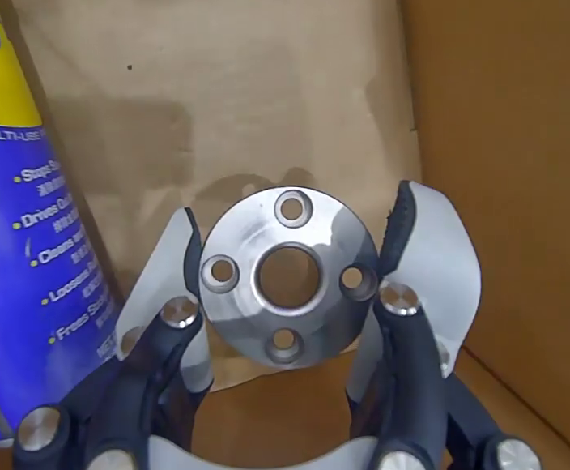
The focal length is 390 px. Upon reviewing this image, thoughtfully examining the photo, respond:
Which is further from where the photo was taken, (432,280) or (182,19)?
(182,19)

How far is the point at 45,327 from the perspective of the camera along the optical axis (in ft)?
0.402

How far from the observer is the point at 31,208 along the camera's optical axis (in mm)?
117

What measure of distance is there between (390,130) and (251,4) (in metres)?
0.085

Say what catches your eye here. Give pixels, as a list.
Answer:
- round metal flange (289, 274)

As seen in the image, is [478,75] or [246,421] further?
[246,421]

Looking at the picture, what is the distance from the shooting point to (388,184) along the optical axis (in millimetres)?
193

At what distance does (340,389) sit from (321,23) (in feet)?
0.575

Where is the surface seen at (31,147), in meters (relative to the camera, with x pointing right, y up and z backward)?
(-0.081, 0.028, -0.119)

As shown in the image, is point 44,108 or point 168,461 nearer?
point 168,461

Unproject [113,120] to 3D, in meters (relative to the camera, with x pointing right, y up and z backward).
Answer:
(-0.072, 0.048, -0.158)

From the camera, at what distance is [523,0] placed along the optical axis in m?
0.109

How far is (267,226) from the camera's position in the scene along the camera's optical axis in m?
0.112

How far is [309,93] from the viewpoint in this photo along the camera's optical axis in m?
0.171

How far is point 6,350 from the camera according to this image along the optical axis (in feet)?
0.383

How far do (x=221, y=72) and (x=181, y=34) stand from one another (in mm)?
22

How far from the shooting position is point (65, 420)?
7.3 centimetres

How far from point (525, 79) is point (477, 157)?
40 mm
